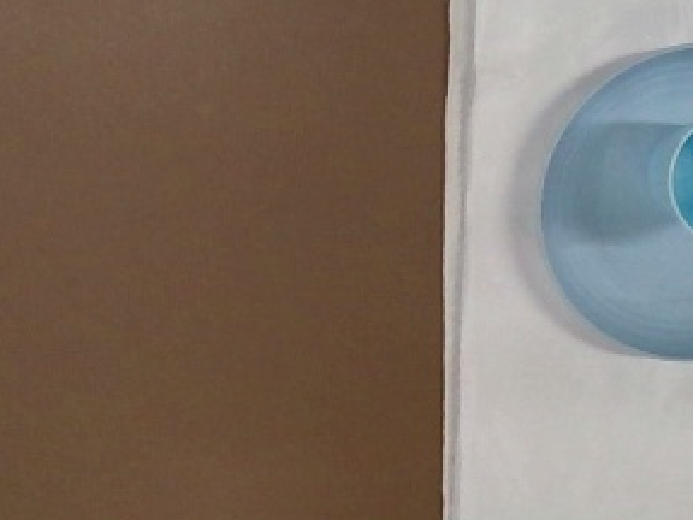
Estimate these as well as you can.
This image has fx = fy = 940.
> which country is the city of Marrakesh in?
Morocco
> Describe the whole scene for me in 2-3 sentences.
The left side is a plain, empty brown surface. A white cloth covers the right side, with a light blue round plate on it that's cut off by the frame. Something teal with a round rim, probably a cup, is partly visible on the plate.
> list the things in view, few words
blue plate, teal cup-like item, white cloth, brown surface
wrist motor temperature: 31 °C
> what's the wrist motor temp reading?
The wrist motor is at 31 °C.
> distance from the plate near x=607, y=225 to the spot at pixel x=203, y=383, in m?
0.289m
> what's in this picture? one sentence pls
A round blue dish with a teal cup-like item on it sits on white cloth at the right edge, next to a bare brown surface.
